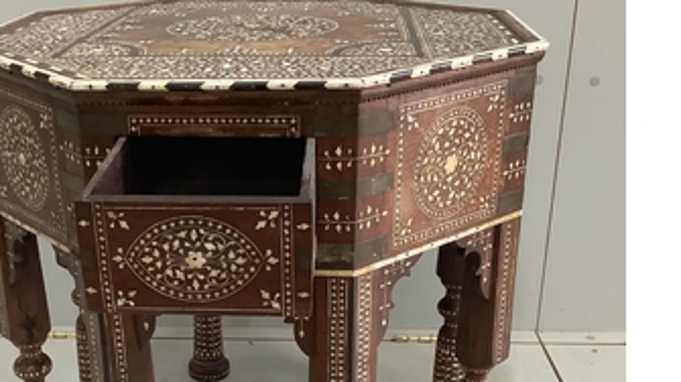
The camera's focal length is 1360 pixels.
Query: Range to the inlaid table top at column 251, row 43? Measure in feet. Use a full sentence.
Result: From the viewpoint of this photo, the inlaid table top at column 251, row 43 is 5.2 feet away.
Query: How far into the scene is the open drawer at column 200, row 226, counting from the camera? Measure in feet. Use a full sentence.
Result: The estimated depth of the open drawer at column 200, row 226 from the camera is 4.4 feet.
Query: distance from camera to point column 72, row 100? Measure in feet. Use a full sentence.
Result: The depth of point column 72, row 100 is 4.7 feet.
Query: distance from camera to point column 255, row 149? Measure in feet. Use a full sentence.
Result: The camera is separated from point column 255, row 149 by 5.4 feet.
Query: How distant is the open drawer at column 200, row 226 from the inlaid table top at column 251, row 43? Measure in feet. Use a full sentence.
Result: The Euclidean distance from the inlaid table top at column 251, row 43 to the open drawer at column 200, row 226 measures 1.1 feet.
